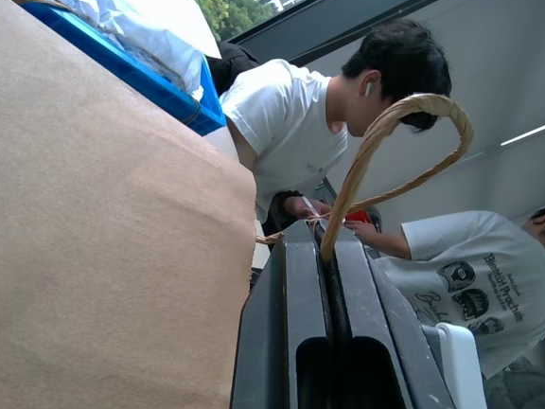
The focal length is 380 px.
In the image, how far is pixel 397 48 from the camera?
2.542ft

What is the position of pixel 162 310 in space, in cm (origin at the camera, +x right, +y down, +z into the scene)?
(-4.6, 4.4, 15.6)

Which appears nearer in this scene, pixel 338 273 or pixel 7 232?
pixel 338 273

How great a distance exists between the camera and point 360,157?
80mm

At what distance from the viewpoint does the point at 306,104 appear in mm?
882

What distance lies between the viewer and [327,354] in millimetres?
61

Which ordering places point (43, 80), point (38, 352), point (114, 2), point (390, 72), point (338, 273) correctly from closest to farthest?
point (338, 273), point (38, 352), point (43, 80), point (114, 2), point (390, 72)

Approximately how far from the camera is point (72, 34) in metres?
0.312

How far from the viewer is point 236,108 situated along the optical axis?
821 mm

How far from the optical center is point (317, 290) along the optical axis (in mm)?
68

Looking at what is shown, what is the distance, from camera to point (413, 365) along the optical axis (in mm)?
57

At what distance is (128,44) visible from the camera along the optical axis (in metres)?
0.372

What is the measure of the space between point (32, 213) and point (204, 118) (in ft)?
1.309

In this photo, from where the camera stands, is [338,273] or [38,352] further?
[38,352]

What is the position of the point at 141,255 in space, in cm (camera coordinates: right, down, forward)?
(-5.7, 2.2, 16.3)

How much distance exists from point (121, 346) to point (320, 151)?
2.742ft

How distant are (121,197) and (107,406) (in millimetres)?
86

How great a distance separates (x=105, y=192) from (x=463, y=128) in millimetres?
143

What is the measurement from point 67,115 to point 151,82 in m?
0.252

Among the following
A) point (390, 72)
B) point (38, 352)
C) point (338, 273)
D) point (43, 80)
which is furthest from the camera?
point (390, 72)

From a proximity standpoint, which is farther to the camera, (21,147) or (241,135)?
(241,135)

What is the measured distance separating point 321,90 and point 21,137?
80.2 cm

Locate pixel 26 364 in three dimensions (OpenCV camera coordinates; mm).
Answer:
(-77, 51, 117)
